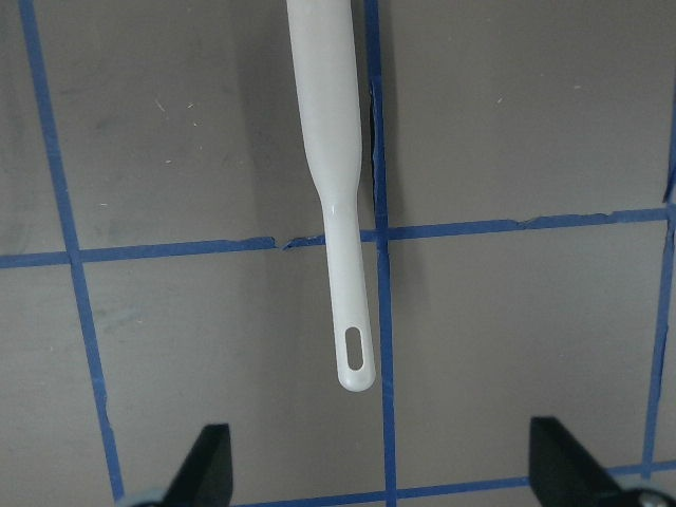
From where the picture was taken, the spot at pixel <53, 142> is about 0.354 m away.
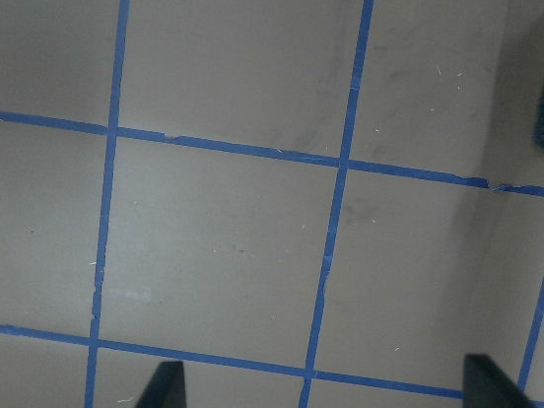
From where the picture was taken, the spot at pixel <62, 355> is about 0.527 m away.
